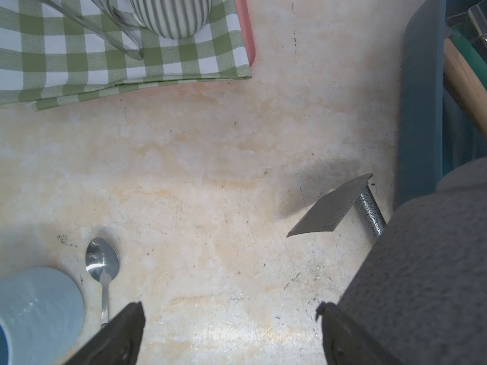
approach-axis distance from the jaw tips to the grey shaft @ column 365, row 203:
6.1in
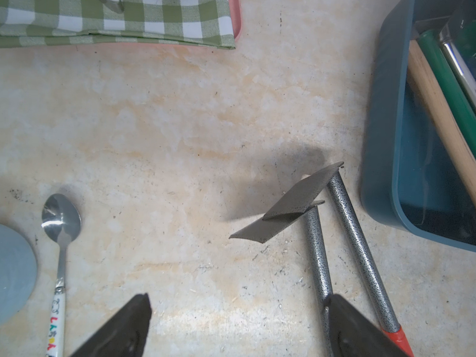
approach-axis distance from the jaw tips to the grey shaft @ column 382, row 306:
4.4in
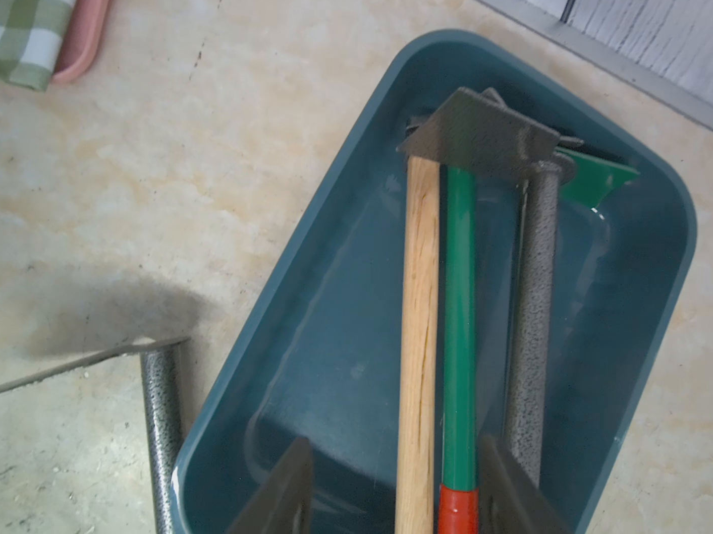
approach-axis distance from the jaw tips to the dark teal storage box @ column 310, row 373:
5.3in
